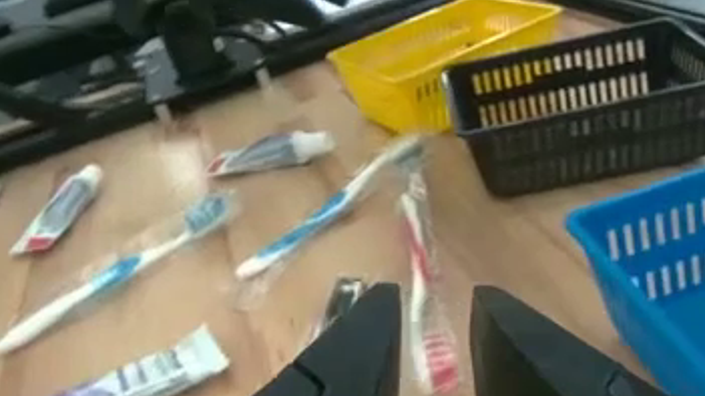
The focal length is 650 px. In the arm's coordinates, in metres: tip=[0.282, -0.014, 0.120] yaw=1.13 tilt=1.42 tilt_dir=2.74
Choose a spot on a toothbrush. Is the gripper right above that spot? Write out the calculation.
Toothbrush: at (404, 149)
Going straight down, the gripper lands: below the picture
Gap right in the picture ~ -0.028 m
Gap up in the picture ~ 0.316 m
Picture right, in the arm's axes = (cos(yaw), sin(yaw)) = (cos(1.13), sin(1.13)) = (0.427, 0.904)
Picture up, in the arm's axes = (-sin(yaw), cos(yaw)) = (-0.904, 0.427)
Move = gap right * picture right + gap up * picture up = -0.028 * (0.427, 0.904) + 0.316 * (-0.904, 0.427) = (-0.298, 0.110) m
New position = tip + move = (0.282, -0.014) + (-0.298, 0.110) = (-0.016, 0.096) m
Length of the move = sqrt((-0.298)**2 + 0.110**2) = 0.318 m
Lined up (within 0.02 m)? 0.318 >= 0.02, so no
